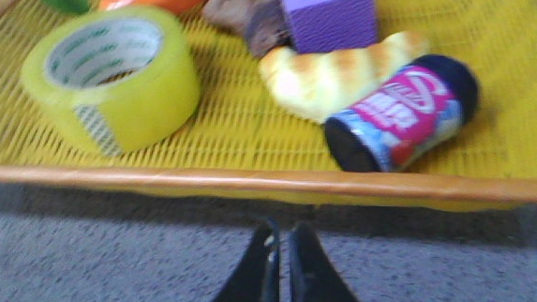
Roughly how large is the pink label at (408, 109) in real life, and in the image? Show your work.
Physical span ~ 3.8 cm
Endpoints: (385, 81), (430, 134)
Span in pixels = sqrt((430 - 385)**2 + (134 - 81)**2) = 70 px
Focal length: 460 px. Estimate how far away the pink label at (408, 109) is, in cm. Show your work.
Distance = focal length * physical span / span in pixels = 460 * 3.8 / 70 = 25.0 cm
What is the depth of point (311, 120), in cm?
30.6
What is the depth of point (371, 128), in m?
0.234
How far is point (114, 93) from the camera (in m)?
0.286
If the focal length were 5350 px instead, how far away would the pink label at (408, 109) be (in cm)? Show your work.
Distance = focal length * physical span / span in pixels = 5350 * 3.8 / 70 = 290.4 cm
